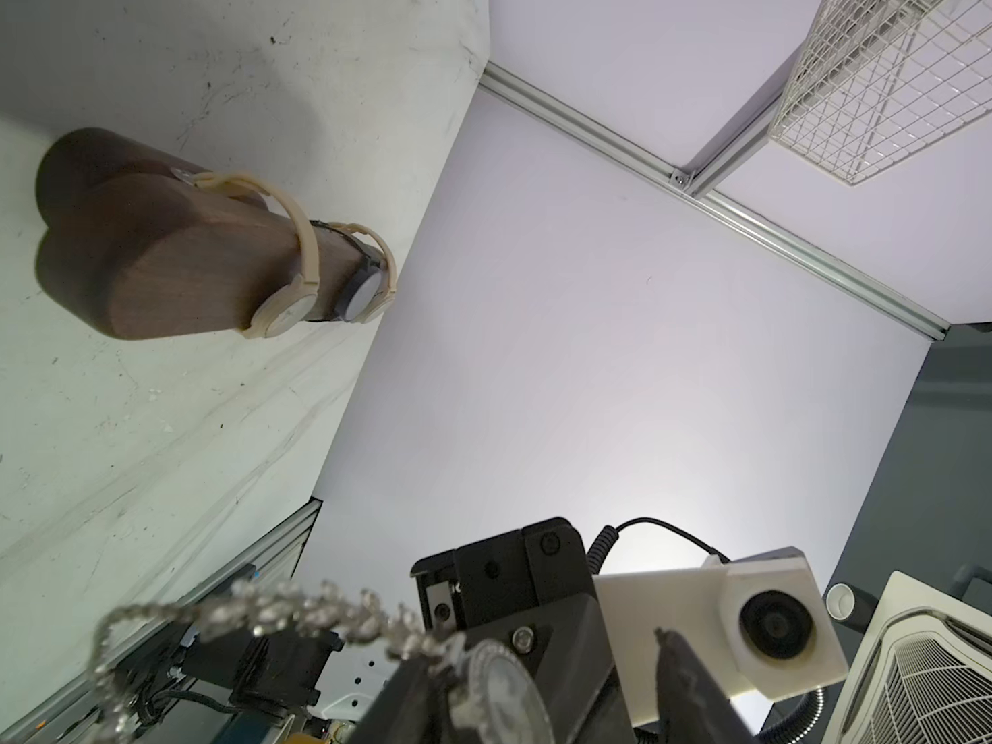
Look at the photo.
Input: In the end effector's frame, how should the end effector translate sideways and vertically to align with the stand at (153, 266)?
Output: 4.8in to the left, then 2.4in up
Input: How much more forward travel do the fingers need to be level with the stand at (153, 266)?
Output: 3.0in
